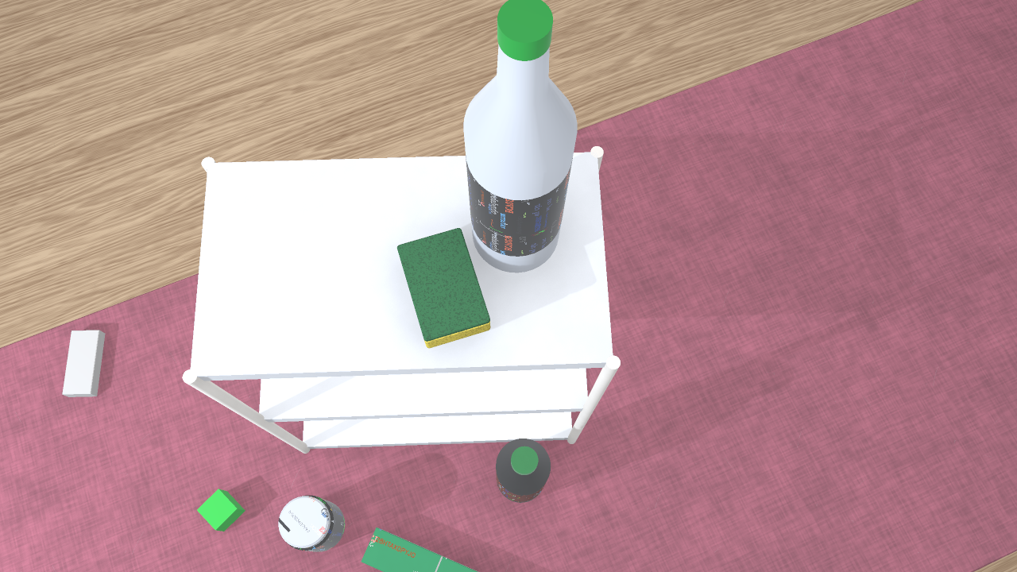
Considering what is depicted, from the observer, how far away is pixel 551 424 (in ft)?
3.624

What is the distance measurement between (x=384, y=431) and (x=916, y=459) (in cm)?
70.1

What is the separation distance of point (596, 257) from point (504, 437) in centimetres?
43.6

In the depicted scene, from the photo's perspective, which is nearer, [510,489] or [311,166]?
[311,166]

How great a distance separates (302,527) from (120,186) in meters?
1.414

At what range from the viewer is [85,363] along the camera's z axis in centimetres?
112.3

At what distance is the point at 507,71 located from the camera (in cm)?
48.2

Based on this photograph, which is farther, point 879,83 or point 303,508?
point 879,83

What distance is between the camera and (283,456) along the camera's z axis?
3.629 ft

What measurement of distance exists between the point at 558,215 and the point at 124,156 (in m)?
1.780

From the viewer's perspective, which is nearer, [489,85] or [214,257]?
[489,85]

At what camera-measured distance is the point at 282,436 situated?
0.976m

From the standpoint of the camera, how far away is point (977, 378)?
114.8 centimetres

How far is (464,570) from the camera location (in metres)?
1.028

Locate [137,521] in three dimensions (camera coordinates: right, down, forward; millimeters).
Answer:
(-473, 301, 1078)

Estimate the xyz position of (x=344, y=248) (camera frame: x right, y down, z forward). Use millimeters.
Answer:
(-142, -33, 733)

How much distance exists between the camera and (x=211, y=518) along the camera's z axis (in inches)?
41.18
